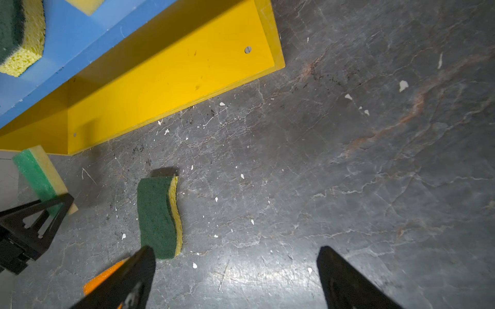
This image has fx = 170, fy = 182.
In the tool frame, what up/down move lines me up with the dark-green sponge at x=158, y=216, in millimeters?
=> down 105 millimeters
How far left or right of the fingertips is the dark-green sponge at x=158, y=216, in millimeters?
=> left 113 millimeters
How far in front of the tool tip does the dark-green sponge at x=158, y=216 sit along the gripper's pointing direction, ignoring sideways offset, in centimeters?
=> 13.1 centimeters
